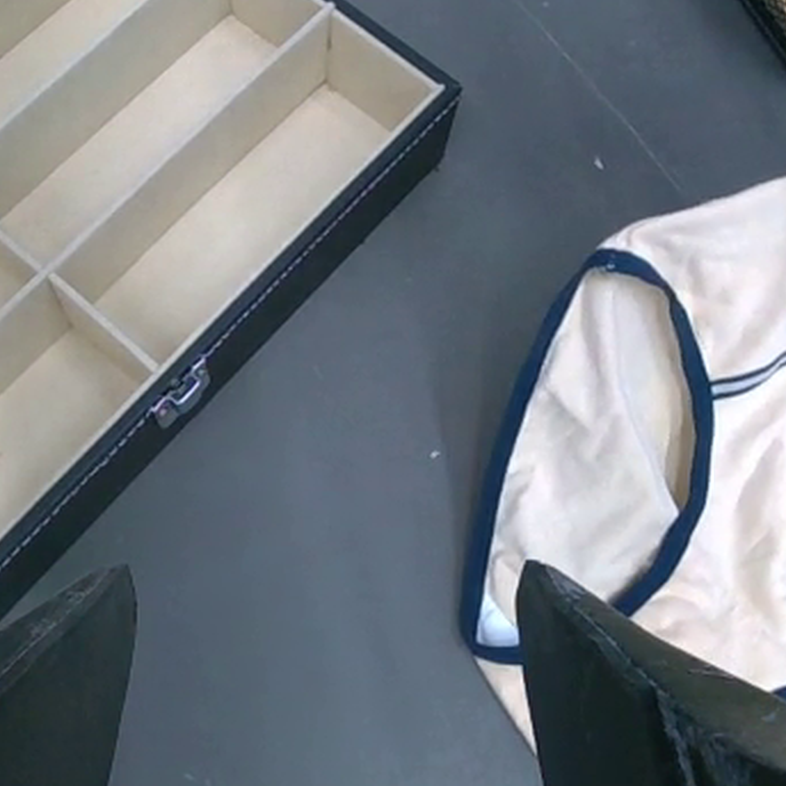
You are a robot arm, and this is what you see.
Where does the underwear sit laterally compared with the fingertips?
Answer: right 0.168 m
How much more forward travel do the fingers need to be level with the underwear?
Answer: approx. 0.163 m
